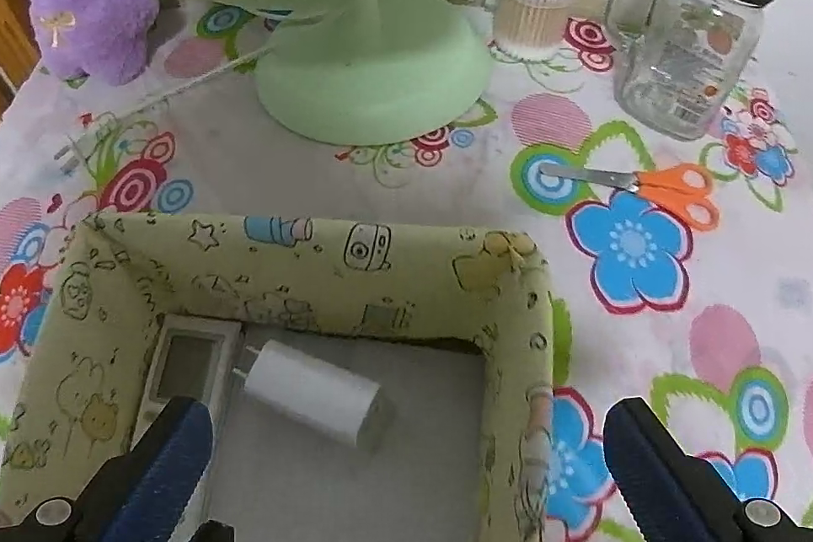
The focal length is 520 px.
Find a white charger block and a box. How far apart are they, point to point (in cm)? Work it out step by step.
White charger block: pixel (333, 400), depth ≈ 20.4 cm
Box: pixel (408, 282), depth ≈ 20.3 cm
Difference across the image ≈ 5.7 cm
Depth difference = 20.4 - 20.3 = 0.1 cm
Total distance = sqrt(difference across the image^2 + depth difference^2) = sqrt(5.7^2 + 0.1^2) = 5.7 cm
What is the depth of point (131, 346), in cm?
22.9
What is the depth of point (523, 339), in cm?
17.7
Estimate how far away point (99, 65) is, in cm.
35.8
